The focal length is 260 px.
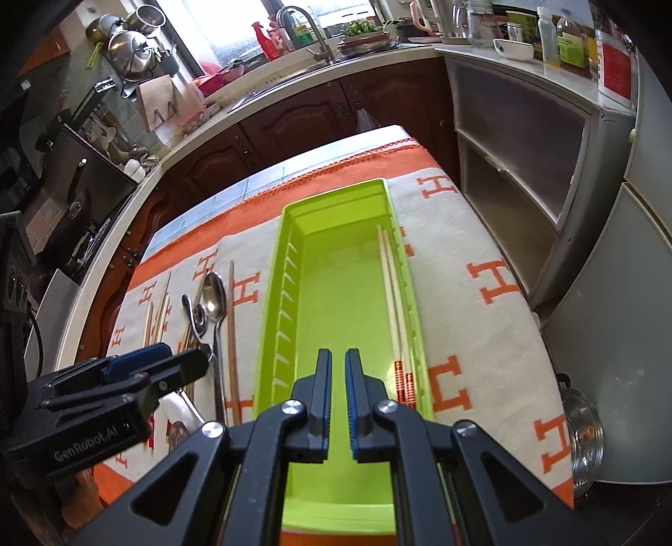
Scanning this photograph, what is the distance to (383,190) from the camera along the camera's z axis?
256 millimetres

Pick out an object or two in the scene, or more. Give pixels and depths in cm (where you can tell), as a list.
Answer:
- grey cabinet [525,188]: 48.1 cm
- metal lid [581,449]
- lime green tray [337,303]: 23.7 cm

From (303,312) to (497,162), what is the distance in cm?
69.3

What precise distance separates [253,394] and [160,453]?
167mm

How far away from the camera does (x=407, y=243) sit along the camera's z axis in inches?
9.84

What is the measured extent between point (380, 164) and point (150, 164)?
3.294 feet

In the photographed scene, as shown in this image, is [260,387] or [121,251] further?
[121,251]

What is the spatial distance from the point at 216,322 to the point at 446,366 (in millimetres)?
245

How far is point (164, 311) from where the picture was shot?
1.106 ft

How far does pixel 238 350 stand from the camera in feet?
0.815

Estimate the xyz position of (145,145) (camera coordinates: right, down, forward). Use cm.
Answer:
(-84.9, -63.8, 76.5)

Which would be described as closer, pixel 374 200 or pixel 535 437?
pixel 535 437

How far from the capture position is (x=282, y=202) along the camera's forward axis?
37.0cm

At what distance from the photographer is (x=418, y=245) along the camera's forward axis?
0.243m

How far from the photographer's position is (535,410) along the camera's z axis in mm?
128

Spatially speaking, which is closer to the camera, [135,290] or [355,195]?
[355,195]

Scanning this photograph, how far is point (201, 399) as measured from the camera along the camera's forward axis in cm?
23.0

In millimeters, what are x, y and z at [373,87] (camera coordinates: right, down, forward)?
(118, -662, 644)
